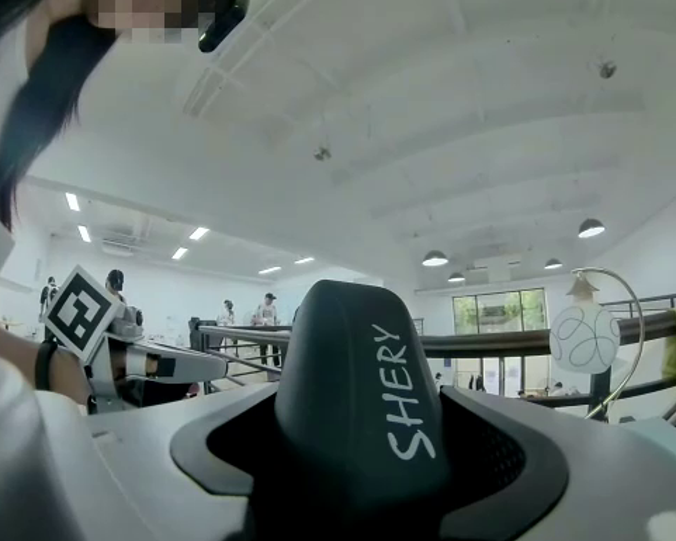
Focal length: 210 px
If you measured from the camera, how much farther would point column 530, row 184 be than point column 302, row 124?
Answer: around 0.38 m
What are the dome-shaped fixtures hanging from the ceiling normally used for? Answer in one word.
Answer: Lighting
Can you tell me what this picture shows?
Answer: A wide-angle view of a bright white indoor space with railings, ceiling lights and several people in the background, with a dark device part marked "SHERY" in the foreground and a person with long dark hair at the left edge.
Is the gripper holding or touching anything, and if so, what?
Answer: Nothing that can be seen
